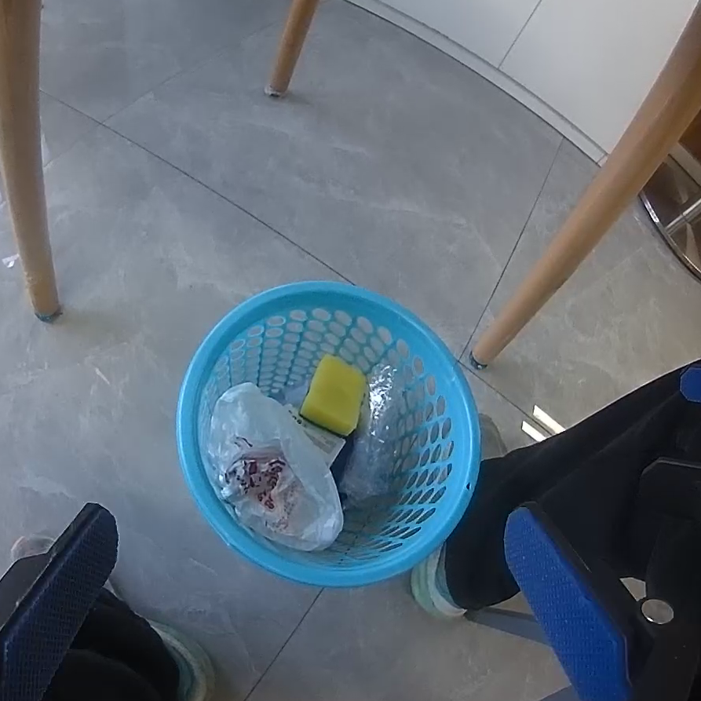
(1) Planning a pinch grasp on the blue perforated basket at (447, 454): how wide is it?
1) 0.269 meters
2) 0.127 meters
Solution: 1
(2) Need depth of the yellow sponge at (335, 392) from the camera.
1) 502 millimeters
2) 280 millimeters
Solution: 1
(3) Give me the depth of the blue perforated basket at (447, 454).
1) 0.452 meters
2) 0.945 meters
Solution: 1
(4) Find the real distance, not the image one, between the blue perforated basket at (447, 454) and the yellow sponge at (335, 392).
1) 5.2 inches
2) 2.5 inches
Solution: 1
